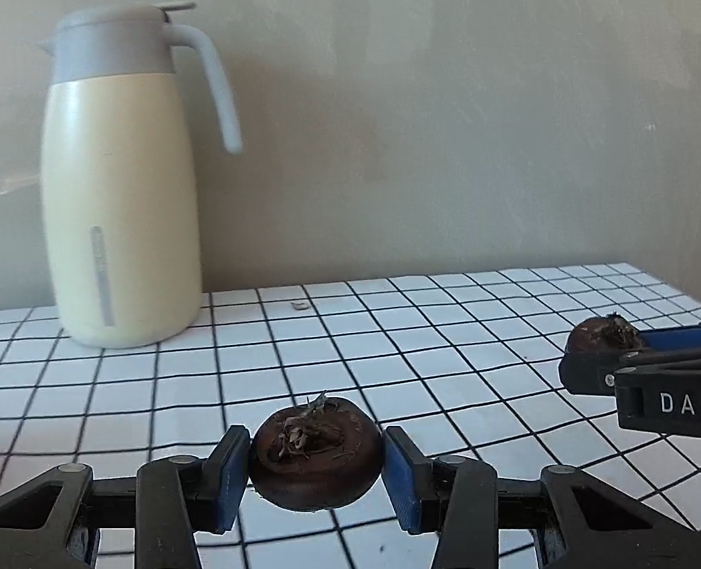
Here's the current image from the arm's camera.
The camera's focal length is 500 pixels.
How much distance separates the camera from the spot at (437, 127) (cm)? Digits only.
53.1

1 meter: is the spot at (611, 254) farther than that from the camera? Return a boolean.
False

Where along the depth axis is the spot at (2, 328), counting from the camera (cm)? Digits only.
39.0

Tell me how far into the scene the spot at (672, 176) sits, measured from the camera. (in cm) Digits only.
65.9

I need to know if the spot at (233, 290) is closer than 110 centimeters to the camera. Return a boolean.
True

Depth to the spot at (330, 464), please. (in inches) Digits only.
4.9

